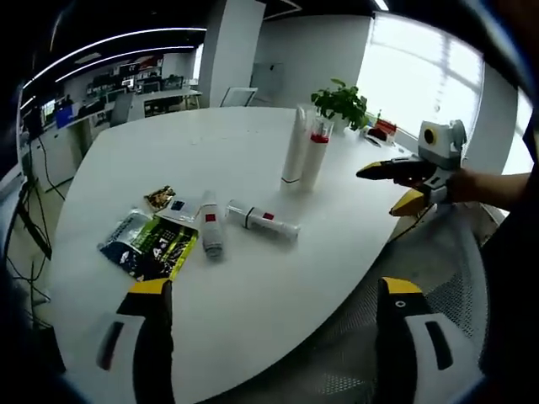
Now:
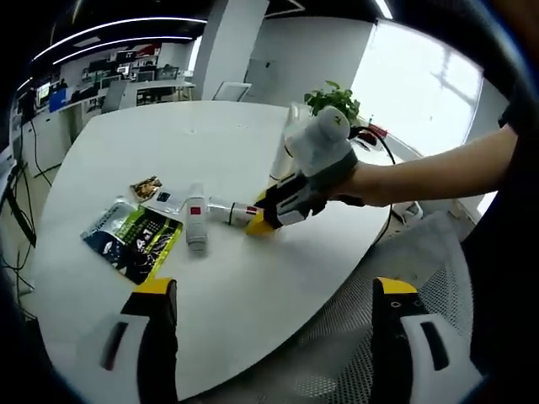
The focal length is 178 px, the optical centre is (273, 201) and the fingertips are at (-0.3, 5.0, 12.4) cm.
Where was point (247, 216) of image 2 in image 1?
[262, 221]
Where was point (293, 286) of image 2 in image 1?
[311, 288]
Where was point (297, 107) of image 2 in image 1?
[304, 108]
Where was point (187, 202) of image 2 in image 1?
[201, 209]
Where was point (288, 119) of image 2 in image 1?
[296, 121]
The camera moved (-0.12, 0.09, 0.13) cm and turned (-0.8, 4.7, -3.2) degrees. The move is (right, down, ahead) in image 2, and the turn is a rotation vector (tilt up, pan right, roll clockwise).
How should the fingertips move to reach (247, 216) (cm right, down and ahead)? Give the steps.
Match in image 1: (262, 221)
Lens distortion: small
With the camera's turn undone = (262, 221) rotated by (0.8, -4.7, 3.2) degrees = (246, 218)
Shift in y = 218 - 216 = 2 px, too small to triangulate
Estimated depth ≈ 26.8 cm
Right of the camera = (x - centre x) × depth / focal length = (247 - 273) × 26.8 / 178 = -3.9 cm
Down from the camera = (y - centre y) × depth / focal length = (216 - 201) × 26.8 / 178 = 2.3 cm
Offset = (right, down, depth) - fingertips = (-3.9, 2.3, 26.8) - (-0.3, 5.0, 12.4) = (-3.6, -2.7, 14.4) cm
Is that point where the fingertips would close? no
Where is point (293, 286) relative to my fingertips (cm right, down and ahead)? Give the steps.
Match in image 1: (311, 288)
Lens distortion: small
With the camera's turn undone = (311, 288) rotated by (0.8, -4.7, 3.2) degrees = (291, 285)
Shift in x = 291 - 293 = -2 px, too small to triangulate
Estimated depth ≈ 22.5 cm
Right of the camera ≈ 2.7 cm
Down from the camera ≈ 11.7 cm
Offset = (right, down, depth) - fingertips = (2.7, 11.7, 22.5) - (-0.3, 5.0, 12.4) = (3.0, 6.7, 10.1) cm
Is that point where the fingertips would close? no
